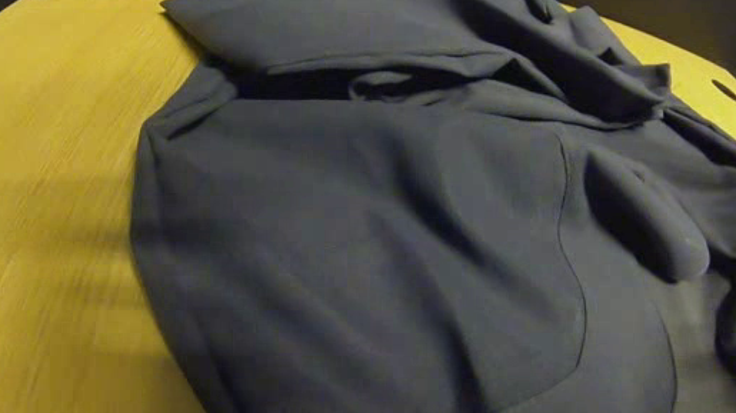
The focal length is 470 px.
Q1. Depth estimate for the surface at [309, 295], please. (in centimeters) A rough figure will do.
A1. 17 centimeters.

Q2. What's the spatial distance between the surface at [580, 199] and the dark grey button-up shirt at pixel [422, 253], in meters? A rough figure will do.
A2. 0.09 meters.

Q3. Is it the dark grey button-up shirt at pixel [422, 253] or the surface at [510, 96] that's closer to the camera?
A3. The dark grey button-up shirt at pixel [422, 253].

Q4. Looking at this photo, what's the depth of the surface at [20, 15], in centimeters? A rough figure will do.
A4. 37 centimeters.

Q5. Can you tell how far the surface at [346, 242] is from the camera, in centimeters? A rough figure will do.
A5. 19 centimeters.

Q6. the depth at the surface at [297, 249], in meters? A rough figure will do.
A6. 0.18 meters.

